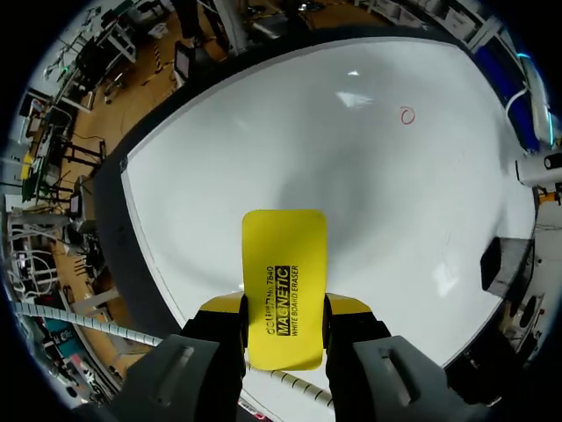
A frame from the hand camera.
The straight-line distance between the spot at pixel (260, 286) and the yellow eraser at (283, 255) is 2.0 cm.
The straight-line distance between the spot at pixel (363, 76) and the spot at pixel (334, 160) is 13.8 cm.
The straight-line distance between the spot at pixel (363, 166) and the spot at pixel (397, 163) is 4.4 cm.
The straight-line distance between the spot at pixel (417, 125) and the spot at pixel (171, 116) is 32.4 cm.
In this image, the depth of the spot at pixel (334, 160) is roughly 17.7 cm.
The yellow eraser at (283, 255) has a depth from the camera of 9.1 cm.
